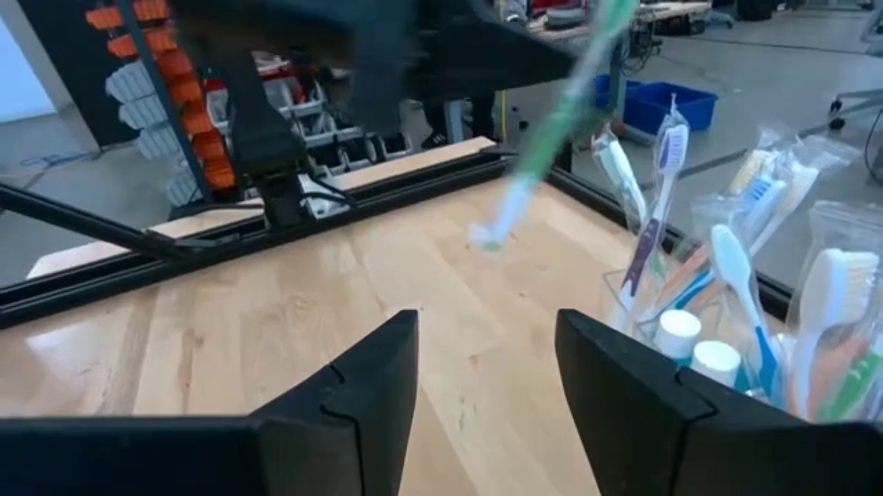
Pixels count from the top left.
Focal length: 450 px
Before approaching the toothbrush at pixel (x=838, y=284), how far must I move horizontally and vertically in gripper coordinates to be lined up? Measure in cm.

right: 15.8, then down: 2.4

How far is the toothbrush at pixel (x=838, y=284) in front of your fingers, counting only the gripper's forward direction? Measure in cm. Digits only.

7.6

